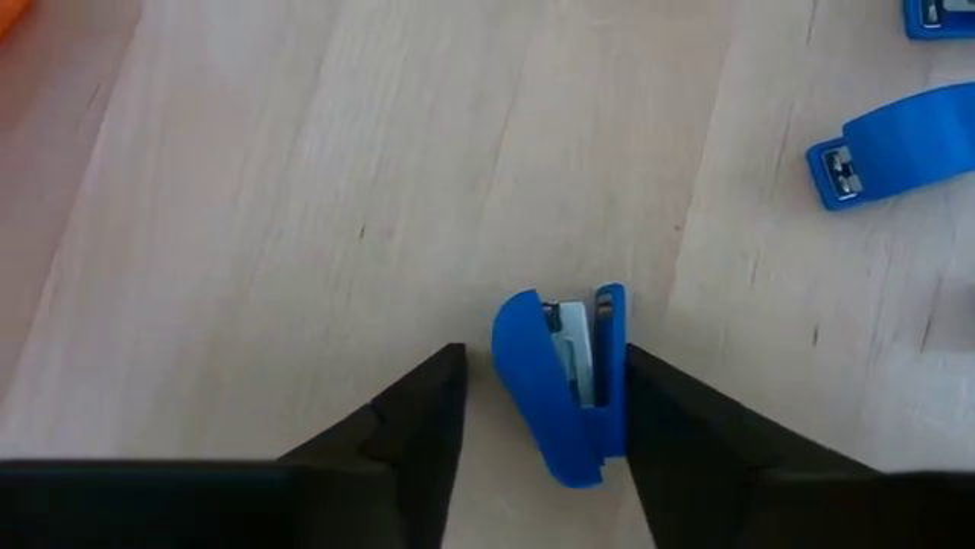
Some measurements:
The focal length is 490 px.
the small blue staple remover at column 559, row 363 camera depth	92 mm.
the small blue staple remover at column 559, row 363 tip-to-tip length	33 mm.
width of the small blue staple remover at column 559, row 363 in scene	23 mm.
